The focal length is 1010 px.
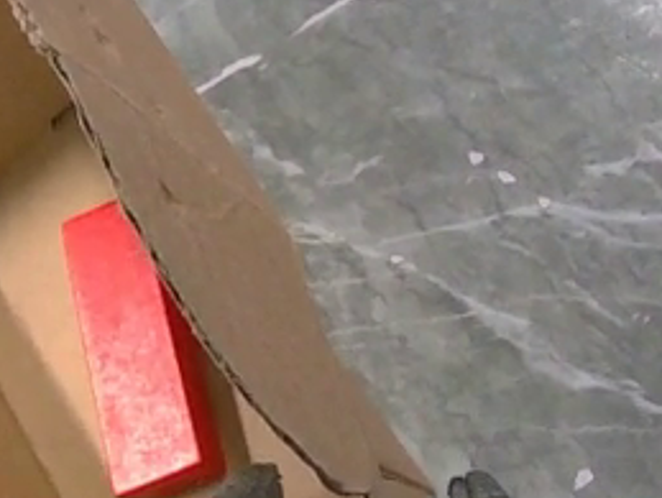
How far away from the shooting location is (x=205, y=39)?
33.1 cm

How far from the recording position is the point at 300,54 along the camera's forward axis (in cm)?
31.5

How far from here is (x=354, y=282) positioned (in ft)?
0.923

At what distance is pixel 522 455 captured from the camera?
0.810 ft

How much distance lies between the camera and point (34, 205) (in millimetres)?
331

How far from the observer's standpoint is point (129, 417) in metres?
0.274

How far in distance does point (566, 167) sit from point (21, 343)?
172 mm

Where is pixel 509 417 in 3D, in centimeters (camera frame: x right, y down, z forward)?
(4.6, 4.3, 25.1)

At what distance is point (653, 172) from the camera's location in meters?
0.260

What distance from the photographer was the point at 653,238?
254mm

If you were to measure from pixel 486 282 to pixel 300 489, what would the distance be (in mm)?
74

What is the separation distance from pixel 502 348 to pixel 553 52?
85mm

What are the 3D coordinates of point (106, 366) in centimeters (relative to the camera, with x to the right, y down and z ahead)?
(-6.2, 3.3, 28.2)

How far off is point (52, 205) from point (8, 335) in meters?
0.043

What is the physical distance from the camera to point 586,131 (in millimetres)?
271

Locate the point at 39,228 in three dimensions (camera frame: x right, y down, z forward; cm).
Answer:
(-9.1, -0.6, 32.7)
